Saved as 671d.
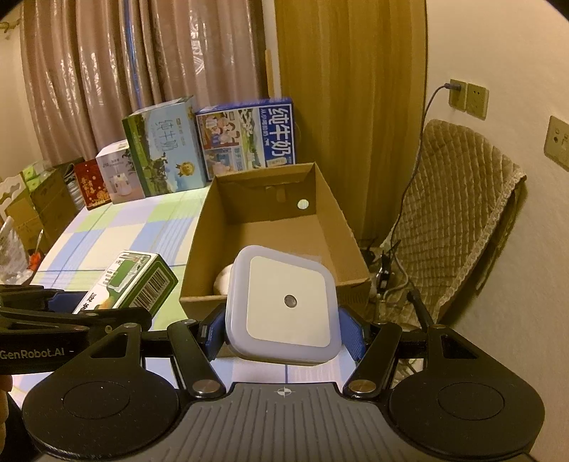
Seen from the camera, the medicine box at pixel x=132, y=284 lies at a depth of 15.7 cm.
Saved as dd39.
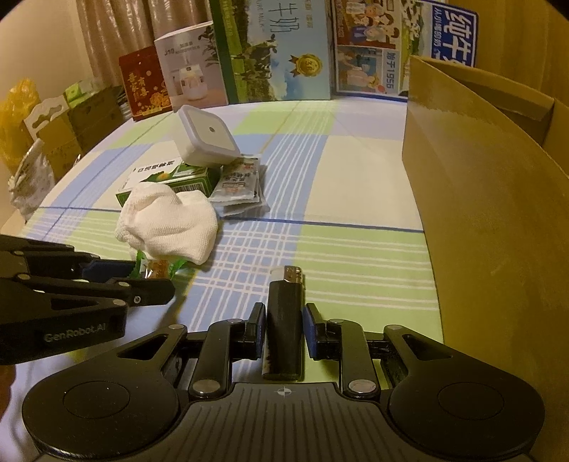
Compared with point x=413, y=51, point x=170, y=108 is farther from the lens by 16.4 cm.
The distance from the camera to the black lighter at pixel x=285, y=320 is 13.7 cm.
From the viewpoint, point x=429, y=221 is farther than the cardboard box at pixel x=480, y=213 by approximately 8.5 cm.
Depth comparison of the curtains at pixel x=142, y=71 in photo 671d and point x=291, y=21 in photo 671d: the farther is the curtains at pixel x=142, y=71 in photo 671d.
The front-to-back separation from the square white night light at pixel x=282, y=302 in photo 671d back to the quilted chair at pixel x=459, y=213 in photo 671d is 46.9 cm.
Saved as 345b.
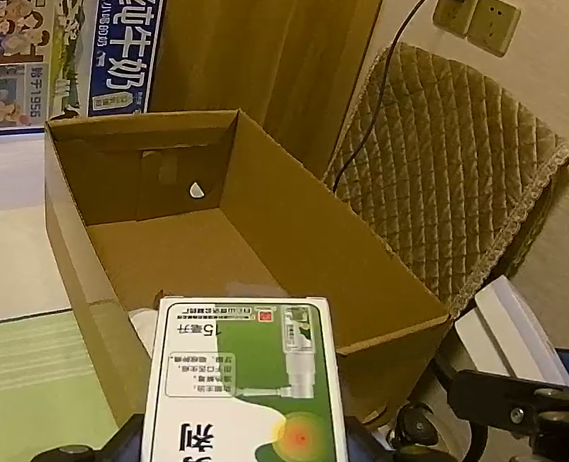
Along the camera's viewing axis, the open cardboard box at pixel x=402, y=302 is 39.3 cm out.
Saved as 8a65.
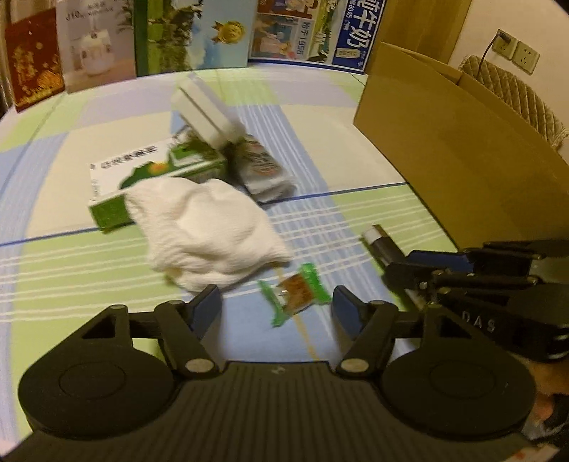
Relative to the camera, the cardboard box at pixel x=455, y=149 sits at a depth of 20.3 cm.
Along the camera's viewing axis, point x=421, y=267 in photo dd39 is 18.3 cm out.
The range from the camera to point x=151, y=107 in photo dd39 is 49.1 cm.
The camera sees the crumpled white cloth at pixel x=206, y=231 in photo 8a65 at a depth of 15.3 cm.
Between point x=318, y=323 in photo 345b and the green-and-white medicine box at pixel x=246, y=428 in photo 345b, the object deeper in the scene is point x=318, y=323 in photo 345b.
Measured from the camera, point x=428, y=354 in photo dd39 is 7.0 cm away.
